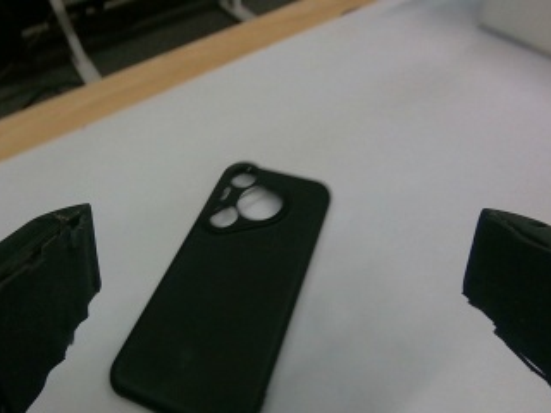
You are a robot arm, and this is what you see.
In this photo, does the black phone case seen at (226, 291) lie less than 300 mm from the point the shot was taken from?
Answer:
Yep.
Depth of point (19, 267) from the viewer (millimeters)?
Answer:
Roughly 59 mm.
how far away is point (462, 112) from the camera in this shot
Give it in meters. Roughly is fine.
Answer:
Roughly 0.32 m.
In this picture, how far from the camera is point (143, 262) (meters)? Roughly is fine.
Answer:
Roughly 0.23 m.
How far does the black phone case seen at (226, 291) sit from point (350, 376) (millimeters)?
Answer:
Roughly 76 mm.
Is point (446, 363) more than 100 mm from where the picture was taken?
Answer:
Yep.
